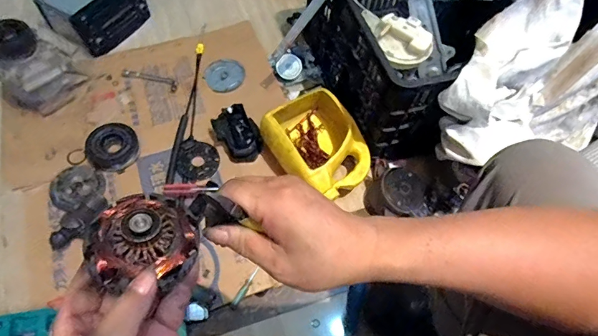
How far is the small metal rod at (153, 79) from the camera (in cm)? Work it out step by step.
Edge pixels: (123, 70), (177, 87)
Physical size ~ 14.3 cm
Apparent size = sqrt((177 - 123)**2 + (87 - 70)**2) = 57 px
Focal length ~ 390 px
Depth = focal length * physical size / apparent size = 390 * 14.3 / 57 = 97.8 cm
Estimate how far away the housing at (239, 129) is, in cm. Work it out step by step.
Edge pixels: (221, 109), (255, 159)
Physical size ~ 13.4 cm
Apparent size = sqrt((255 - 221)**2 + (159 - 109)**2) = 60 px
Depth = focal length * physical size / apparent size = 390 * 13.4 / 60 = 87.1 cm
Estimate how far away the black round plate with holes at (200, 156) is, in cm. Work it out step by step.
Edge pixels: (190, 136), (190, 181)
Physical size ~ 9.9 cm
Apparent size = 181 - 136 = 45 px
Depth = focal length * physical size / apparent size = 390 * 9.9 / 45 = 85.8 cm
